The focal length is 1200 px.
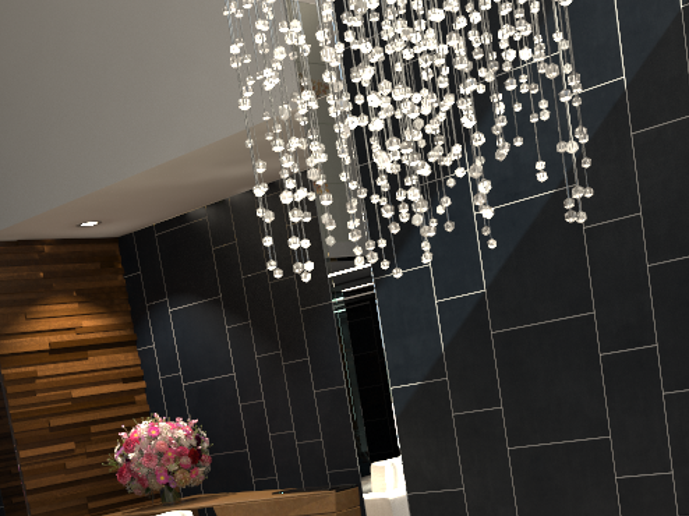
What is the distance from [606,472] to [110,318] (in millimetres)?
5000

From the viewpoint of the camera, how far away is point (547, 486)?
5.71 m

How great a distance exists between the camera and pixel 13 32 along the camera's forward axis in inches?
324

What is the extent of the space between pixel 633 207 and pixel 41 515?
16.6 ft

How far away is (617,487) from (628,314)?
0.77 meters

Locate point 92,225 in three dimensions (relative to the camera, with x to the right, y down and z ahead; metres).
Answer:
(-1.81, -0.22, 8.95)

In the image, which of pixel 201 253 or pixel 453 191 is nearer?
pixel 453 191

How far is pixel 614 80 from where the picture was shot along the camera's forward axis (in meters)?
5.52

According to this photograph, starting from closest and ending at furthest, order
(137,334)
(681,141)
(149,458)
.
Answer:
1. (681,141)
2. (149,458)
3. (137,334)

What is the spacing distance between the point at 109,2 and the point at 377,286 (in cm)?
254

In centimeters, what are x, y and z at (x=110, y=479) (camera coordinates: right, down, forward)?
(-180, 165, 912)

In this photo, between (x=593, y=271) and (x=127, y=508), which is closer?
(x=593, y=271)

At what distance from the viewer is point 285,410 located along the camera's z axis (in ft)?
28.2

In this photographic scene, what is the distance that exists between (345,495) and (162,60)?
2.71 meters

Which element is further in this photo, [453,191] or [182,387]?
[182,387]

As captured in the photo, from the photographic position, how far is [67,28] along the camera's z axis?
7.88 metres

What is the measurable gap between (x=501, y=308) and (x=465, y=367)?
348mm

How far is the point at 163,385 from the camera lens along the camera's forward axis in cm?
942

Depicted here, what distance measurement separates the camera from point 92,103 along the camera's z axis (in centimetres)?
776

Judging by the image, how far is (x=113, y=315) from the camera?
950 centimetres

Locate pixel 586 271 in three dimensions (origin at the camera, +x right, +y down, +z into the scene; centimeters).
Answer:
(107, 7, 559)

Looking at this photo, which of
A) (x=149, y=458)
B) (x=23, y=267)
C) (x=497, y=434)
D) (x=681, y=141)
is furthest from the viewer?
(x=23, y=267)

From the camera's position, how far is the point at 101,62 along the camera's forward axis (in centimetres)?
769
